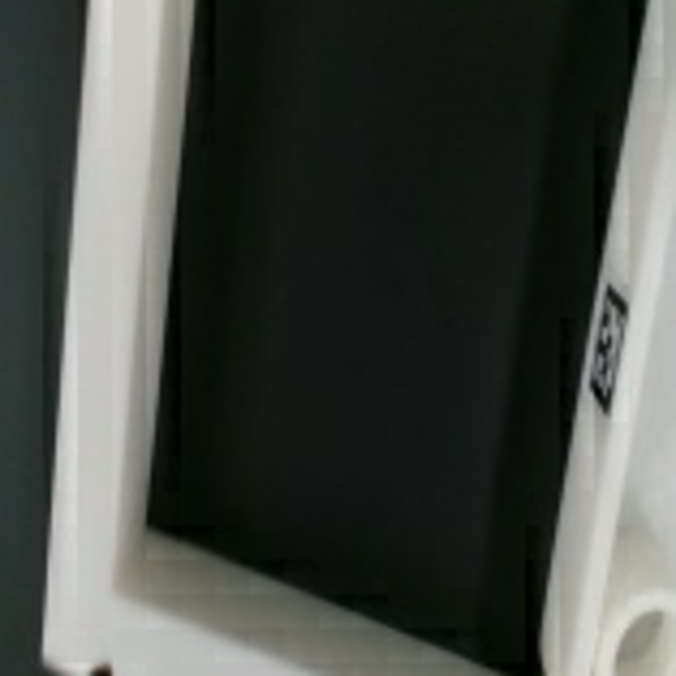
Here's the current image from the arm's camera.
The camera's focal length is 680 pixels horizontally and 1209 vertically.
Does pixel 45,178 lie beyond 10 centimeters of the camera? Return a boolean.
true
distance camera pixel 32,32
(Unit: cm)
22.3 centimeters
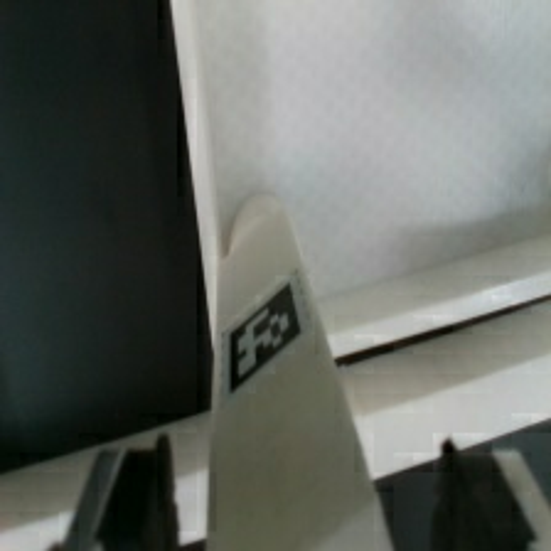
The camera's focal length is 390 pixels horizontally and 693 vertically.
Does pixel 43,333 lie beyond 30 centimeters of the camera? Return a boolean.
false
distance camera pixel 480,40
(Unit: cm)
18.3 centimeters
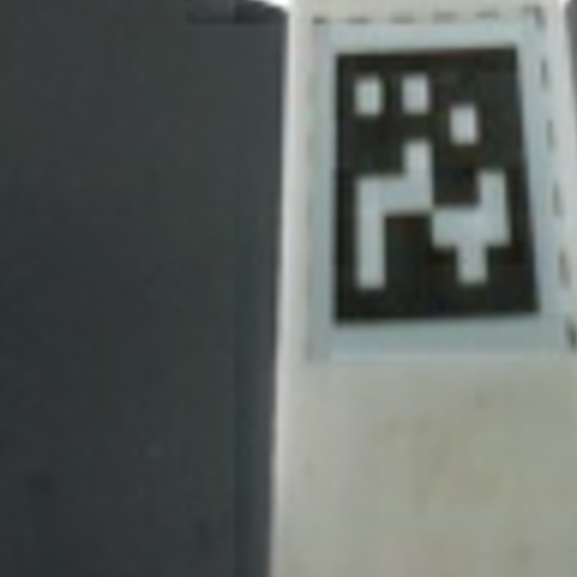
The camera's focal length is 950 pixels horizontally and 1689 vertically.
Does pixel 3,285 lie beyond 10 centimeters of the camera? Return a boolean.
true
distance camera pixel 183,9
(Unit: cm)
22.8 centimeters
